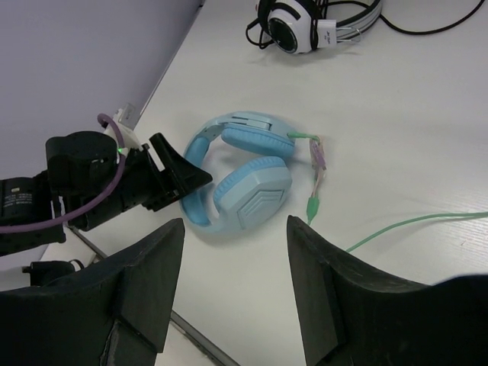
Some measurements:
How must the black-and-white headphones seen at [295, 24] translate in the camera frame (left/right, up/down, forward/back) to arrive where the light blue over-ear headphones seen at [252, 194] is?
a: right: 0.069 m, up: 0.259 m and back: 0.099 m
b: right: 0.069 m, down: 0.259 m and back: 0.099 m
c: left: 0.069 m, up: 0.259 m and back: 0.099 m
d: left: 0.069 m, down: 0.259 m and back: 0.099 m
d
Going from the light blue over-ear headphones seen at [252, 194] to the padded ear cup seen at [249, 139], what are the camera-frame left/right, up/down and forward/back distances?
a: left: 0.002 m, up: 0.073 m and forward: 0.044 m
b: left: 0.002 m, down: 0.073 m and forward: 0.044 m
a
